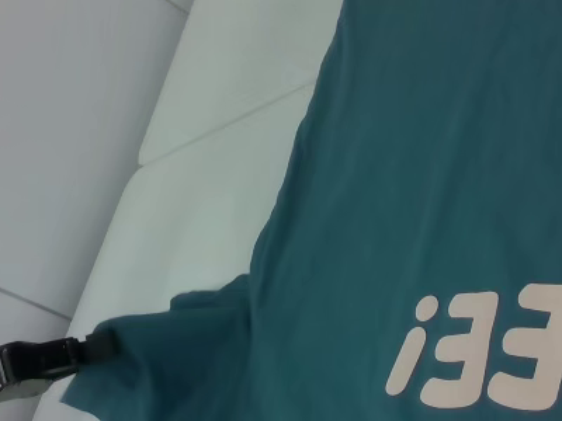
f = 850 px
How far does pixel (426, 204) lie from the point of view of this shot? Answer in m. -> 0.454
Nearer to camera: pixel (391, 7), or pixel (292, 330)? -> pixel (292, 330)
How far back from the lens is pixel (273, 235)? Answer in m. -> 0.547
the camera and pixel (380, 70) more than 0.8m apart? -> No
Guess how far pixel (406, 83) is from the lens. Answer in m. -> 0.521
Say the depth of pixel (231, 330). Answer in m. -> 0.558
